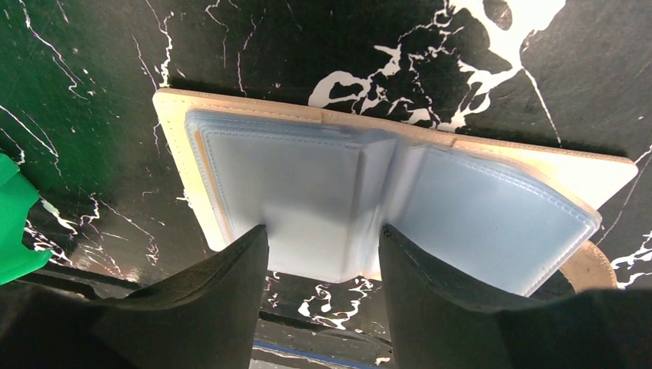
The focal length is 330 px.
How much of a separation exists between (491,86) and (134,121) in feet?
0.423

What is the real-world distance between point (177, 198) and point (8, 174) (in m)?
0.078

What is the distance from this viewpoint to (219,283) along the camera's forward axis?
0.083 metres

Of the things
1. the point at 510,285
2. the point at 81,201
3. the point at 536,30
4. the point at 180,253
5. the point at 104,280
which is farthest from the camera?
the point at 104,280

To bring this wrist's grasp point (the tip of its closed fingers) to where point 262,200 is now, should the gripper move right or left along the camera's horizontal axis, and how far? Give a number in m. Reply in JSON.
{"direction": "left", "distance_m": 0.025}

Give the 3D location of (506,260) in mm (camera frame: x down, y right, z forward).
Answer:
(28, 71, 130)

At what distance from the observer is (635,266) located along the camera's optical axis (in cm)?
14.4

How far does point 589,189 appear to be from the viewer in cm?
11.4

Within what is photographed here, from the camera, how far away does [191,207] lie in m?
0.170

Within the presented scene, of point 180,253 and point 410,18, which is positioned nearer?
point 410,18

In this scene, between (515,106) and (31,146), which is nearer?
(515,106)

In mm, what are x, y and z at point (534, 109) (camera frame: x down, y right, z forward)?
(-23, 62, 98)

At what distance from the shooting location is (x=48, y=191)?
0.599 feet

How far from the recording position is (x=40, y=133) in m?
0.147

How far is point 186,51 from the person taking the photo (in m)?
0.104

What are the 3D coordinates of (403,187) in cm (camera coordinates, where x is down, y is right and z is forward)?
(0.0, 2.9, 12.8)

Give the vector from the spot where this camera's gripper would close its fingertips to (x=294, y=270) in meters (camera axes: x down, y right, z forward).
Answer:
(0.025, -0.015, 0.029)

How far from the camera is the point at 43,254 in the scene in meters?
0.183

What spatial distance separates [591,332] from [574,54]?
0.080 m

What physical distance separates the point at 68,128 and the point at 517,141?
0.177 metres

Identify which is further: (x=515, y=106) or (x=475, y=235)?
(x=475, y=235)

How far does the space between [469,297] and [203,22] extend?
10.1 cm

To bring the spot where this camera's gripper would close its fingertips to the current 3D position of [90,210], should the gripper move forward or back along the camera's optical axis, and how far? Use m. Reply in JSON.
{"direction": "forward", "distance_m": 0.042}

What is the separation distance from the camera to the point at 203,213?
0.545 ft

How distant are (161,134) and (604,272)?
0.187m

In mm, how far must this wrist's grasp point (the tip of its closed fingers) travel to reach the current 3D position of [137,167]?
90

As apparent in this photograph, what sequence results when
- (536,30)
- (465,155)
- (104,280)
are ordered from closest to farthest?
1. (536,30)
2. (465,155)
3. (104,280)
